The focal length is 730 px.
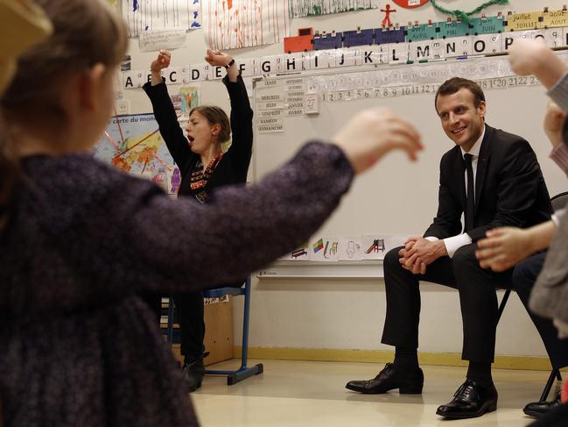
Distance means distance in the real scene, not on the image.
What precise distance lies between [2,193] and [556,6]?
3.69 m

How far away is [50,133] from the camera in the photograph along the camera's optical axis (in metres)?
0.85

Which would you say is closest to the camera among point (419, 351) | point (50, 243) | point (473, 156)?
point (50, 243)

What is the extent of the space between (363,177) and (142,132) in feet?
4.89

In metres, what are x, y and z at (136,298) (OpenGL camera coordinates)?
(-0.19, -0.11, -0.94)

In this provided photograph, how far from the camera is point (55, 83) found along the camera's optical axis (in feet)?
2.68

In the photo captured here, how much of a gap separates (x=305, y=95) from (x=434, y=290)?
4.41ft

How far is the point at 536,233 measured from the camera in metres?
1.13

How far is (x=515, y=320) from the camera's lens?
3855mm

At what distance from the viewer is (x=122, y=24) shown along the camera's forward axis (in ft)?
2.90

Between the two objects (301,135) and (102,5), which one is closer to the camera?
(102,5)

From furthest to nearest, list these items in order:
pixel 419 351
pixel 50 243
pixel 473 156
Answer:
pixel 419 351 → pixel 473 156 → pixel 50 243

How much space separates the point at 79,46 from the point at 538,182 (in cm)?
250

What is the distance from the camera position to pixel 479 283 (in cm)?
283

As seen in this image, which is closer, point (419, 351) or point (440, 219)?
point (440, 219)

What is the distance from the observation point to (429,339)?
158 inches

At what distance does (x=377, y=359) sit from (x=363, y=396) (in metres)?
1.03

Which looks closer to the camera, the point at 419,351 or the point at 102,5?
the point at 102,5

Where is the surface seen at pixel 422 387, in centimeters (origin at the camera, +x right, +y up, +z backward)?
(60, -75, -315)

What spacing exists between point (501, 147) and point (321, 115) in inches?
56.2

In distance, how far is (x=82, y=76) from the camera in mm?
835

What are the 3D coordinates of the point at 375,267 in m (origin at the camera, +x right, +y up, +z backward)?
(0.52, -0.31, -4.12)

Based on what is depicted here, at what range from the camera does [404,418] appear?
2.64 meters
